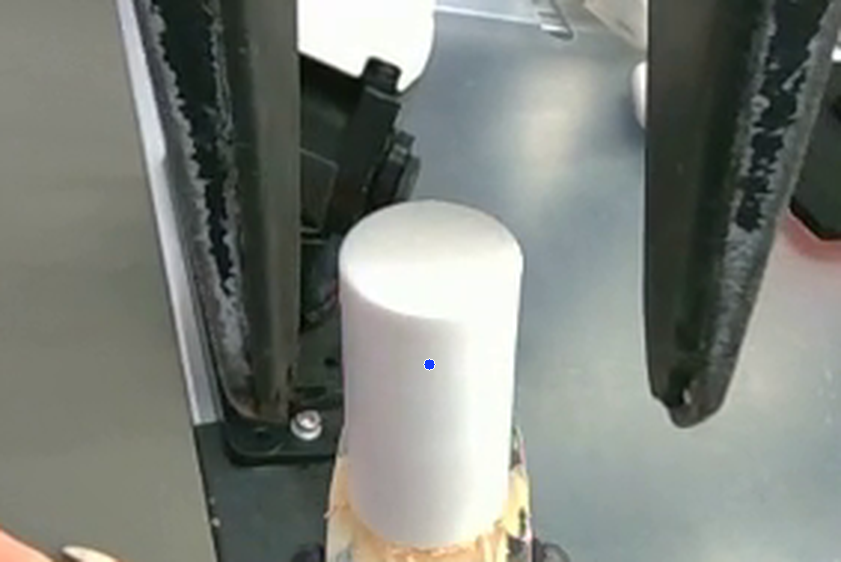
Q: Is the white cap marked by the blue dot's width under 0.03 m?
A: yes
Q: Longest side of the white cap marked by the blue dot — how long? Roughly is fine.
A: 0.03 m
